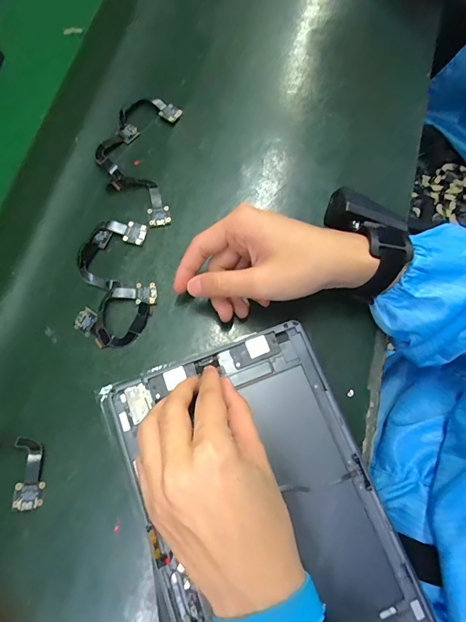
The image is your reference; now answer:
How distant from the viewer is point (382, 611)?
0.858 feet

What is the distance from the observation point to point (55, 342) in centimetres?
33.4

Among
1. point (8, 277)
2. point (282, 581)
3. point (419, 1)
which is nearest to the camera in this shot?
point (282, 581)

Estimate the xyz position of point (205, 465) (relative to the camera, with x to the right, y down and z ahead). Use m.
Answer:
(-0.015, 0.083, 0.202)

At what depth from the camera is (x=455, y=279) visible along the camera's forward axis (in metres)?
0.289

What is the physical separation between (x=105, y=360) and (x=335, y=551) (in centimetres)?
23.9

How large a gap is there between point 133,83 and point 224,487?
1.448 ft

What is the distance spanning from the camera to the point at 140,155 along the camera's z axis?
388 millimetres

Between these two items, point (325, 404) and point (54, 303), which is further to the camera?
point (54, 303)

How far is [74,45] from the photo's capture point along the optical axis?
0.434 metres

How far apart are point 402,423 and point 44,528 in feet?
1.142

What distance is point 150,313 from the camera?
1.123ft

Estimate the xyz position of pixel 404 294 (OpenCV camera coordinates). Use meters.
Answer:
(0.138, -0.013, 0.299)

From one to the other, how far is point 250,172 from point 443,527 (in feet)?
1.195

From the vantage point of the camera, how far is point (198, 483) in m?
0.202

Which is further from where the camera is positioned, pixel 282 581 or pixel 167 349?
pixel 167 349

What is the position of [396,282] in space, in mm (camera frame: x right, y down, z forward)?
(131, -23, 298)

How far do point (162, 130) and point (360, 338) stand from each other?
296 mm

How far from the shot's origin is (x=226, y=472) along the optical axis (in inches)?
8.02

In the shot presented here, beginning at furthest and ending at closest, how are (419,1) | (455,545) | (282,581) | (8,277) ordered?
(419,1), (8,277), (455,545), (282,581)

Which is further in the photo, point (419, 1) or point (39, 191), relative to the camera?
point (419, 1)

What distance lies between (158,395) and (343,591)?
19.5 cm

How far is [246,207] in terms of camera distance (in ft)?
0.937
